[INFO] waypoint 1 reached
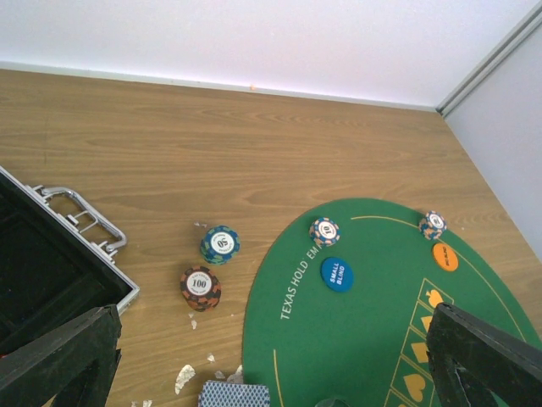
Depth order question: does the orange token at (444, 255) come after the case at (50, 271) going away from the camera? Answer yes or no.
yes
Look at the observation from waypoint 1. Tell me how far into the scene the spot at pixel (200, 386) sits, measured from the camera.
0.329 m
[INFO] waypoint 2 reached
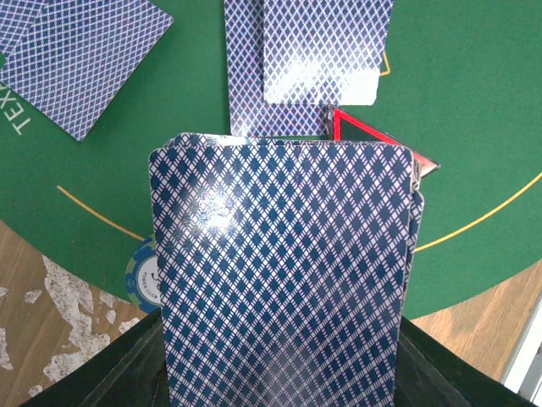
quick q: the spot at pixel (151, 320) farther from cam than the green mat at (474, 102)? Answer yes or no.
no
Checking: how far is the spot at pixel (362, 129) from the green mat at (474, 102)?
0.069 m
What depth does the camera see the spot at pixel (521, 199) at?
0.183 m
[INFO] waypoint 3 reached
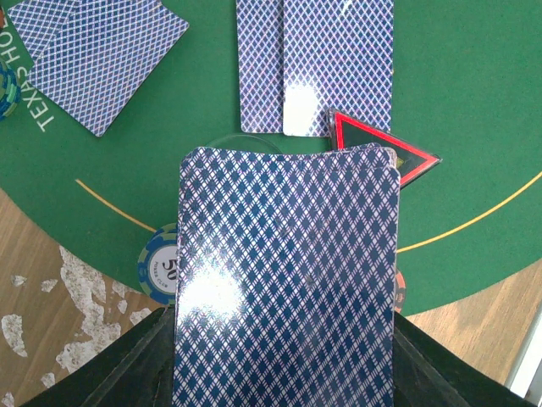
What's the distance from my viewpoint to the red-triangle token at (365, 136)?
0.180 m
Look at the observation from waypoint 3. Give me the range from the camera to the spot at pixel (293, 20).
0.185 m
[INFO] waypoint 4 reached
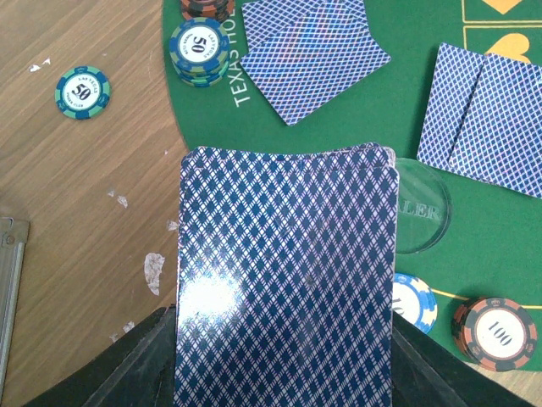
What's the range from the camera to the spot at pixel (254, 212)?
0.082 m
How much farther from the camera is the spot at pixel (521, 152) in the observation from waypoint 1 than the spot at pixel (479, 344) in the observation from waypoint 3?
0.511 m
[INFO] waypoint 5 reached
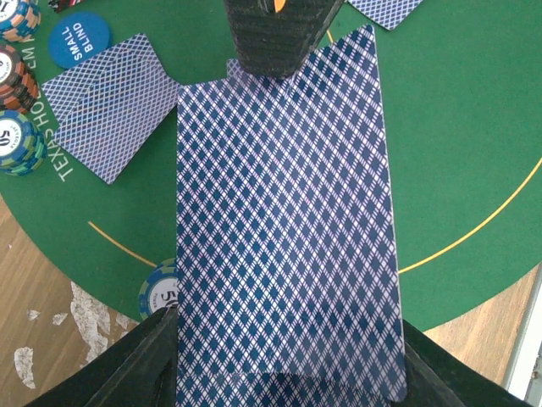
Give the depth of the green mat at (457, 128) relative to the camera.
0.214 m
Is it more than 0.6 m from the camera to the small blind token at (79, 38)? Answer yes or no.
no
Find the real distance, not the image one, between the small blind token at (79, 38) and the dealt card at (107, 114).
0.069 m
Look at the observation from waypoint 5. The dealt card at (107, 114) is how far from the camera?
0.232 m
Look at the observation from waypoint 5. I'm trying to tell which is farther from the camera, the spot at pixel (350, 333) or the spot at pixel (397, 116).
the spot at pixel (397, 116)
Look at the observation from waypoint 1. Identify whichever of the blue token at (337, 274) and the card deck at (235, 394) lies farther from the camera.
the blue token
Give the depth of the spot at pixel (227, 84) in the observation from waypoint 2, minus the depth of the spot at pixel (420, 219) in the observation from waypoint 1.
-0.391 m
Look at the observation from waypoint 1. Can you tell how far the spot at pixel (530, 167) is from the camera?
0.683 m
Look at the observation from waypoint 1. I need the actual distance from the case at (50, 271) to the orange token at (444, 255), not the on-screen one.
0.548 m
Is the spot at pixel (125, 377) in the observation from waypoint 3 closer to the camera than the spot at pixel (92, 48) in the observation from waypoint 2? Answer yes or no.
yes
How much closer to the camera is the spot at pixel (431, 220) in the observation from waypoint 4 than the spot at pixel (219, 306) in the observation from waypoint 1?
0.174 m
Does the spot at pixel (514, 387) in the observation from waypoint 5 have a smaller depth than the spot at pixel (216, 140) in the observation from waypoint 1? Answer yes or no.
yes
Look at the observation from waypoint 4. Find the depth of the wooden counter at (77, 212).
0.225 m
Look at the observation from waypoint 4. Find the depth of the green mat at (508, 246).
0.206 m
